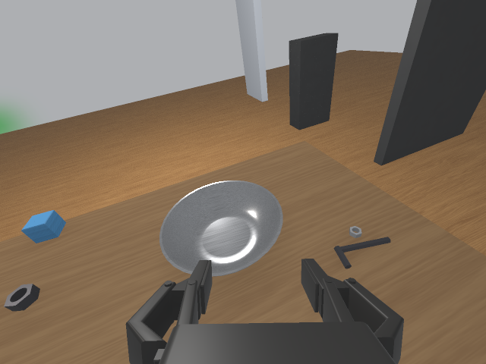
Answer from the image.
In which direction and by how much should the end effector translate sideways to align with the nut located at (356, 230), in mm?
135 millimeters to the right.
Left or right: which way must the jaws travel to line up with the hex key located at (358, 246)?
Right.
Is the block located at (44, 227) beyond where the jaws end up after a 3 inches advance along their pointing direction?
Yes.
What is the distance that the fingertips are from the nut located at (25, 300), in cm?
Roughly 29.0 centimeters.
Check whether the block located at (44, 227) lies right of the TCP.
No.
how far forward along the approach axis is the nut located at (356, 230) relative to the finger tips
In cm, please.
Roughly 10.1 centimeters.
